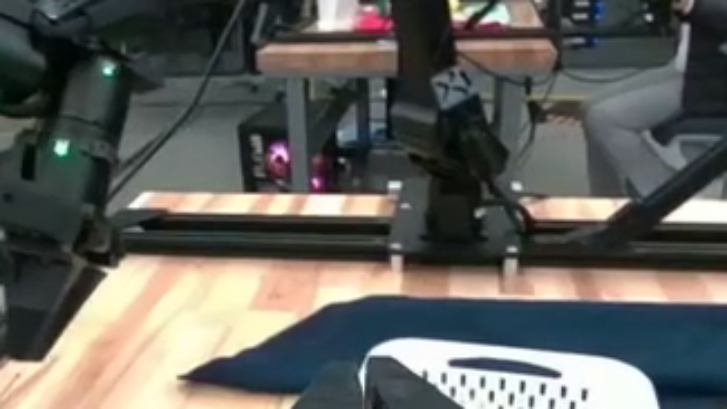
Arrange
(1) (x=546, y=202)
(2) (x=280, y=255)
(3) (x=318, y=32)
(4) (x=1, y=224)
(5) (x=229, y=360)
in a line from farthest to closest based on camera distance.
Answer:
(3) (x=318, y=32)
(1) (x=546, y=202)
(2) (x=280, y=255)
(5) (x=229, y=360)
(4) (x=1, y=224)

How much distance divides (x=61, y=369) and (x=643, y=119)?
2.045 m

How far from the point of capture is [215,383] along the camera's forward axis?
1.726 feet

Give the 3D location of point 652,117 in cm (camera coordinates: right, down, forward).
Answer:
(83.9, -25.0, 224.7)

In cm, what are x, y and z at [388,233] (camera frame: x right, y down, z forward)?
(2.4, 3.1, 76.4)

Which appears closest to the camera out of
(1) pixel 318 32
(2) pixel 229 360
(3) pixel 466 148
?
(2) pixel 229 360

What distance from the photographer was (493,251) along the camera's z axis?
69.3cm

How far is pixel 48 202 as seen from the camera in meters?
0.389

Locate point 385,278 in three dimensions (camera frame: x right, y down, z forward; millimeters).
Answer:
(19, 70, 686)

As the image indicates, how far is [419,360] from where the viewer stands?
0.426 meters

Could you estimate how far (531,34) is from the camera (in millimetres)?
1885

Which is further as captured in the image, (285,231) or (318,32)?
(318,32)

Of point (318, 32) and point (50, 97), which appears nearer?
point (50, 97)

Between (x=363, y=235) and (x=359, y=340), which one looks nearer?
(x=359, y=340)

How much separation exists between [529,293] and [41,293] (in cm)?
40.9

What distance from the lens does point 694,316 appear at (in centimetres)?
58.8

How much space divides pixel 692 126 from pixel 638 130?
0.473 ft

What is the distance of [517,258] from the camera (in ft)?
2.249

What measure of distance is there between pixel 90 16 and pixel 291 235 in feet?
1.179

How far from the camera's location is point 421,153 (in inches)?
26.84

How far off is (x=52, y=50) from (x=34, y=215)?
122 millimetres

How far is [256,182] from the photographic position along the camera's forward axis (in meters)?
2.589

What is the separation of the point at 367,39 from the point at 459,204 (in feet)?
4.626
